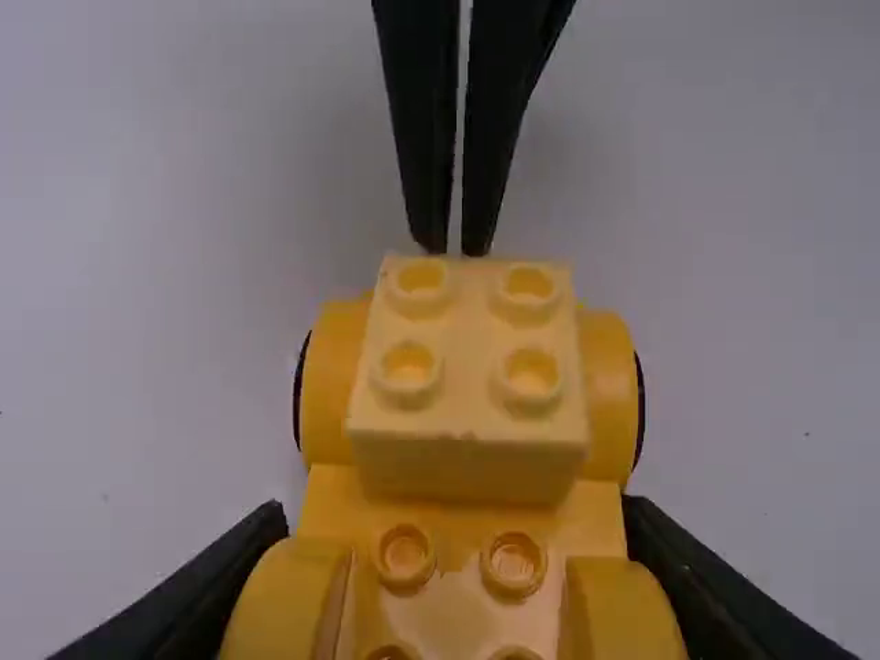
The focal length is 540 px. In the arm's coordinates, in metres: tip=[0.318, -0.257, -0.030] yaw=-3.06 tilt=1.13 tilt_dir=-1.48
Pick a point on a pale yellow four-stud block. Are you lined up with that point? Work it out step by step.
Pale yellow four-stud block: at (466, 373)
Spot straight below the gripper: (454, 530)
Offset right in the image ≈ 0.002 m
Offset up in the image ≈ 0.011 m
Image right, in the arm's axes = (cos(yaw), sin(yaw)) = (cos(-3.06), sin(-3.06)) = (-0.997, -0.082)
Image up, in the arm's axes = (-sin(yaw), cos(yaw)) = (0.082, -0.997)
Move = offset right × image right + offset up × image up = 0.002 × (-0.997, -0.082) + 0.011 × (0.082, -0.997) = (-0.001, -0.011) m
Target = tip + move = (0.318, -0.257) + (-0.001, -0.011) = (0.317, -0.268) m
Distance to move = √((-0.001)² + (-0.011)²) = 0.011 m
Lined up (within 0.02 m)? 0.011 < 0.02, so yes
